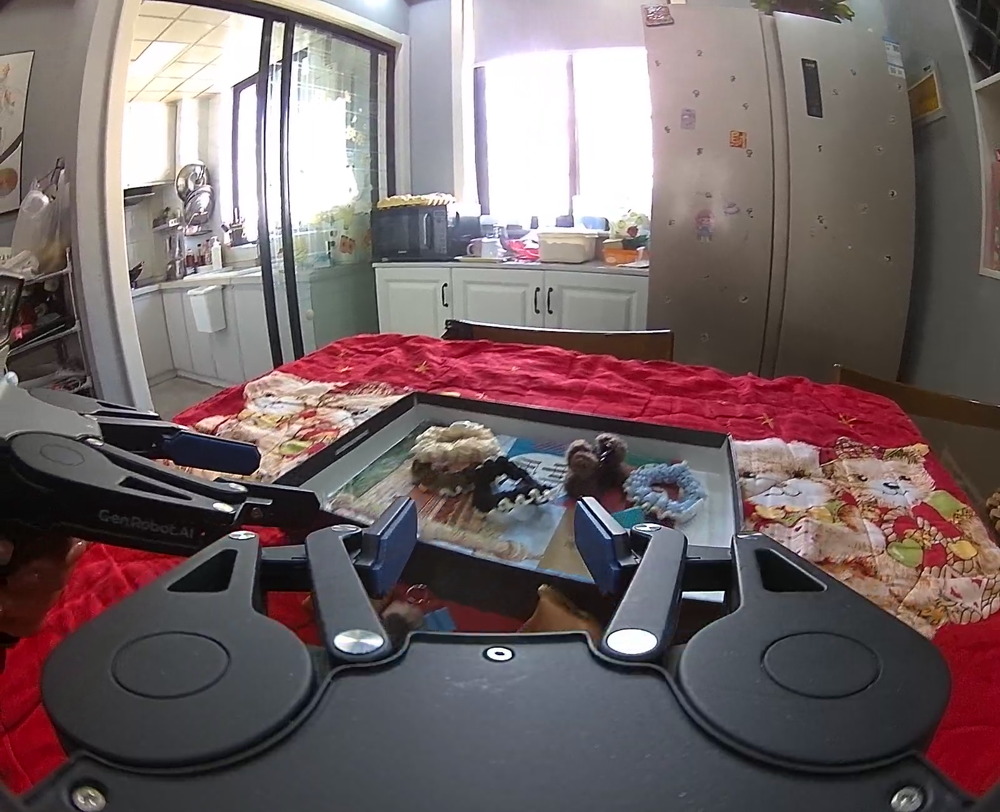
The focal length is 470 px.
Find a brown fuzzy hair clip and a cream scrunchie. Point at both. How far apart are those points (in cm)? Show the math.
Brown fuzzy hair clip: pixel (599, 469), depth: about 34.0 cm
Cream scrunchie: pixel (456, 446), depth: about 36.0 cm
Gap across the image: about 10.9 cm
Depth gap = 36.0 - 34.0 = 2.0 cm
Total distance = sqrt(gap across the image^2 + depth gap^2) = sqrt(10.9^2 + 2.0^2) = 11.1 cm
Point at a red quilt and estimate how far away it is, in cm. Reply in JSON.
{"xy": [831, 418], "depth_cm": 46.5}
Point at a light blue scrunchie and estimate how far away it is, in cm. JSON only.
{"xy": [657, 503], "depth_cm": 32.1}
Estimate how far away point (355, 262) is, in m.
2.276
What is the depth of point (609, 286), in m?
1.802
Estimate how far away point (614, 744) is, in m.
0.038
